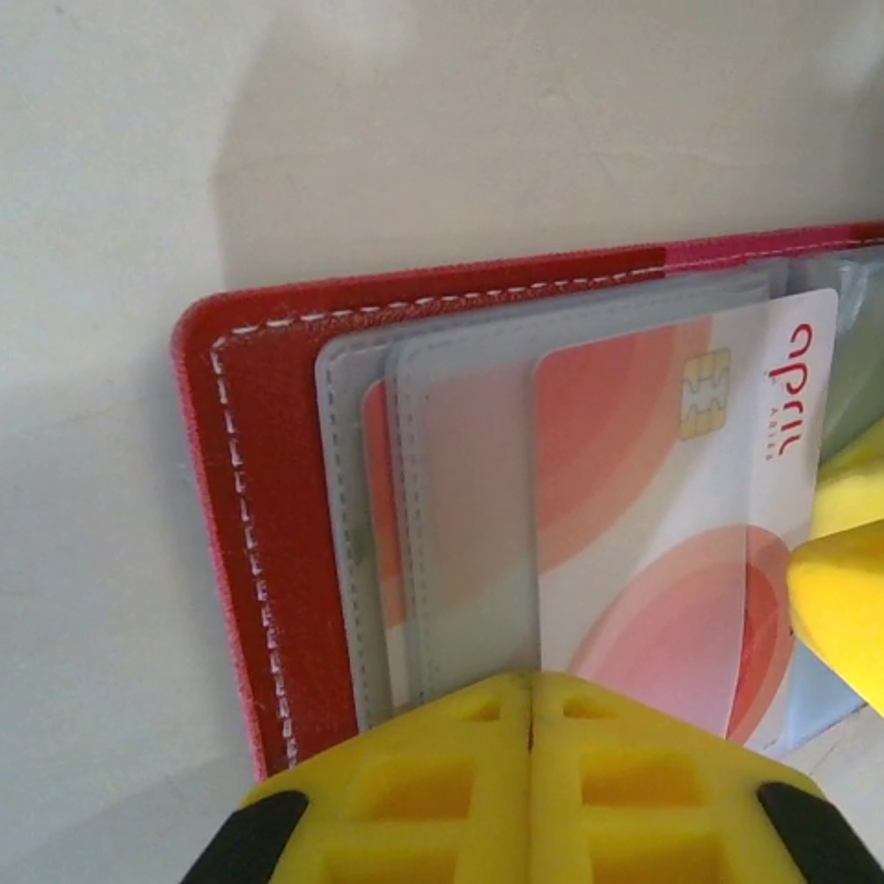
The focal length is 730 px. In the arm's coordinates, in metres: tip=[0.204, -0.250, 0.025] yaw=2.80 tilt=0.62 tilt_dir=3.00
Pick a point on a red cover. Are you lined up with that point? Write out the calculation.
Red cover: pixel (247, 348)
Where the gripper would land, going straight down: (492, 672)
Offset right in the picture ≈ -0.028 m
Offset up in the picture ≈ 0.051 m
Picture right, in the arm's axes = (cos(yaw), sin(yaw)) = (cos(2.80), sin(2.80)) = (-0.942, 0.335)
Picture up, in the arm's axes = (-sin(yaw), cos(yaw)) = (-0.335, -0.942)
Move = offset right × picture right + offset up × picture up = -0.028 × (-0.942, 0.335) + 0.051 × (-0.335, -0.942) = (0.009, -0.057) m
Target = tip + move = (0.204, -0.250) + (0.009, -0.057) = (0.213, -0.307) m
Length of the move = √(0.009² + (-0.057)²) = 0.058 m
Lined up (within 0.02 m)? 0.058 ≥ 0.02, so no
